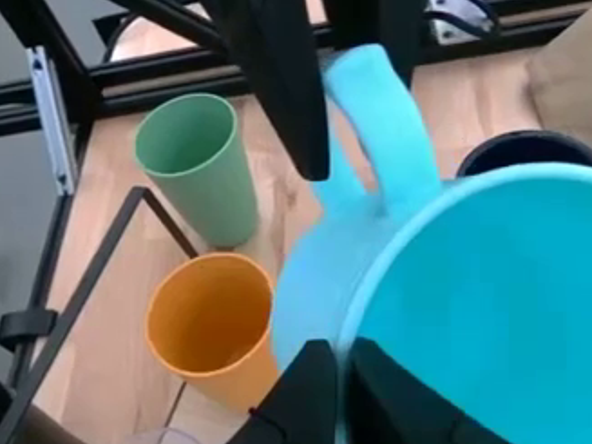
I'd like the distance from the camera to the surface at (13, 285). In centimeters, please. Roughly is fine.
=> Somewhere near 170 cm.
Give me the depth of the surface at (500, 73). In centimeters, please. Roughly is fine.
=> Depth: 59 cm.
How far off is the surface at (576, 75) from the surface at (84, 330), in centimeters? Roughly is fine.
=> About 49 cm apart.
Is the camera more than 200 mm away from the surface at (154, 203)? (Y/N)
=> Y.
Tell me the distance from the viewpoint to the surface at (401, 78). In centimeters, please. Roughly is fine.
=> 13 cm.
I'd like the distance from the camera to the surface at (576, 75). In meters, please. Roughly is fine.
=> About 0.53 m.
